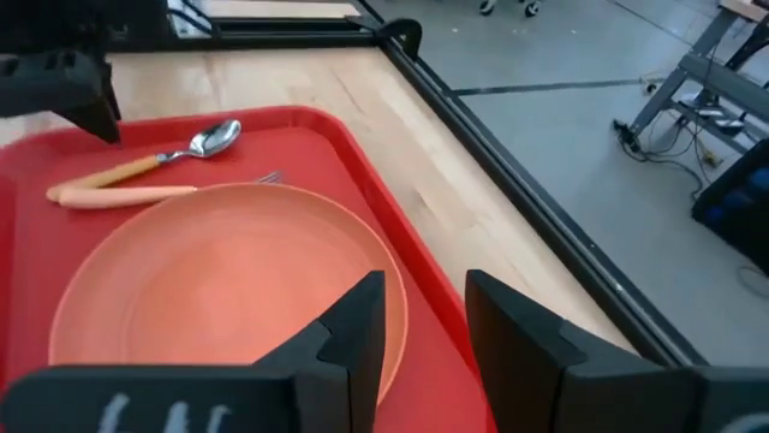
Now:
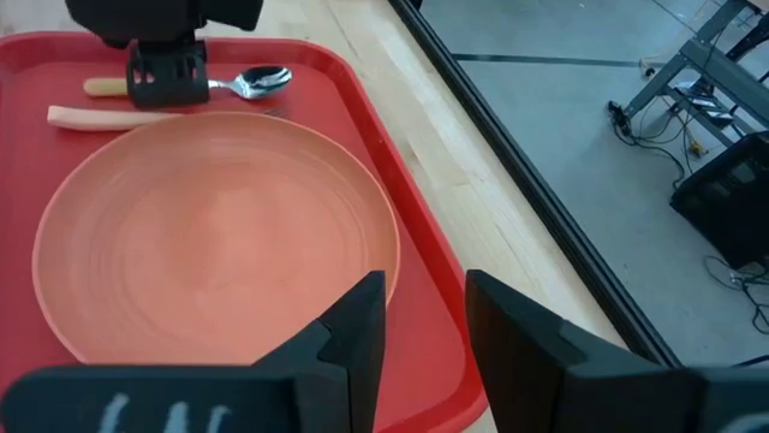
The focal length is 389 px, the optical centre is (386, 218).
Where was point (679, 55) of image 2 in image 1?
[678, 70]
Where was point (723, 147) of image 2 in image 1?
[738, 154]
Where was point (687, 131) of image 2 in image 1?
[699, 142]
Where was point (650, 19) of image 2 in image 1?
[644, 38]
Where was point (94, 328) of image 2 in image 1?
hidden
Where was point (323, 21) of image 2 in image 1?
[326, 81]
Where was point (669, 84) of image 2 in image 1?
[673, 98]
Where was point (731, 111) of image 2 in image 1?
[740, 118]
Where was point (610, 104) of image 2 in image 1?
[615, 122]
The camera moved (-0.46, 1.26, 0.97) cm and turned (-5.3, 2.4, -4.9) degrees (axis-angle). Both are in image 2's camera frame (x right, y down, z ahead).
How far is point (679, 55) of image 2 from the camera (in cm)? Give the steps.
In image 1: (678, 70)
Lens distortion: small
Corrected for the turn = (678, 70) rotated by (5.3, -2.4, 4.9) degrees = (676, 58)
Parallax in x = 676 - 679 = -3 px, too small to triangulate
Depth: about 217.5 cm
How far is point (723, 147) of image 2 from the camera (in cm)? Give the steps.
In image 1: (738, 154)
Lens distortion: small
Corrected for the turn = (738, 154) rotated by (5.3, -2.4, 4.9) degrees = (720, 149)
Parallax in x = 720 - 723 = -3 px, too small to triangulate
Depth: about 242.8 cm
